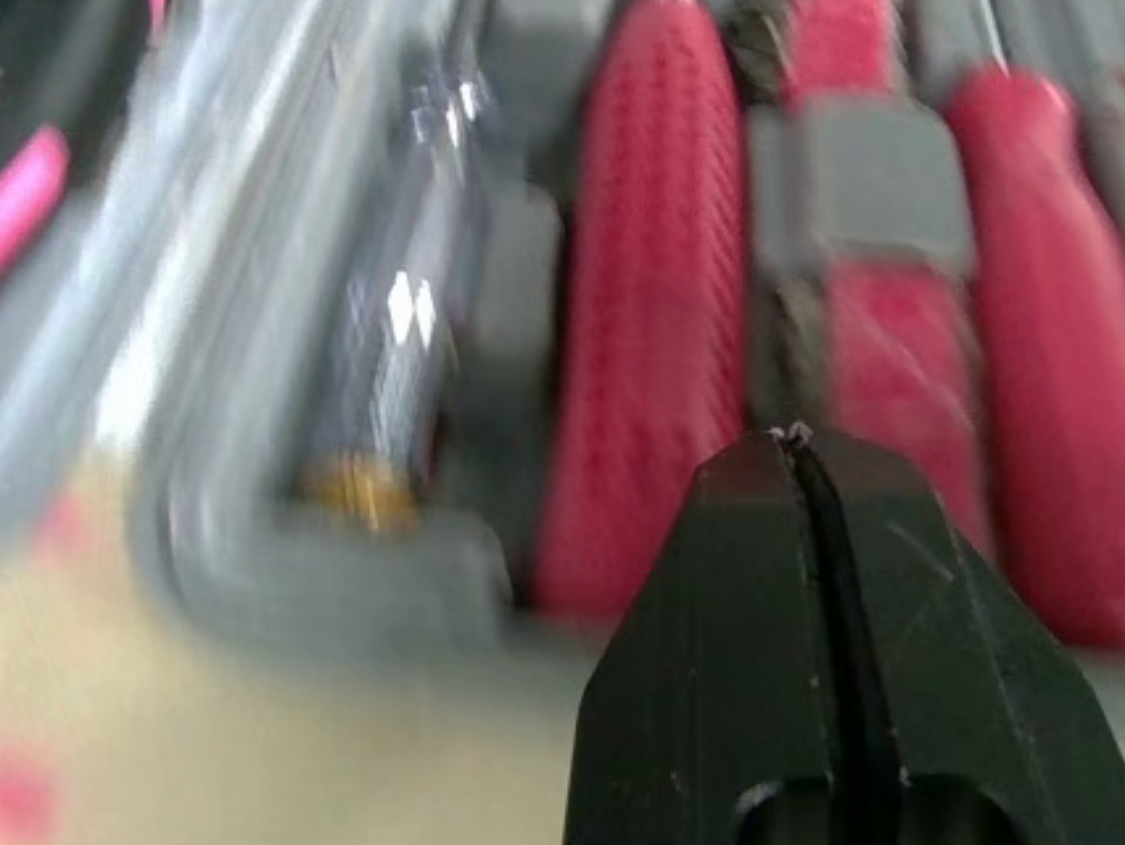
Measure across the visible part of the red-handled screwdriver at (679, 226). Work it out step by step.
True span ≈ 2.1 cm
Edges: (577, 215), (742, 234)
Span in pixels = √((742 − 577)² + (234 − 215)²) = 166 px
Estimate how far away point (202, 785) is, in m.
0.098
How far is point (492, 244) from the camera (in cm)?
13.1
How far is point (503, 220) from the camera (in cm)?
13.4
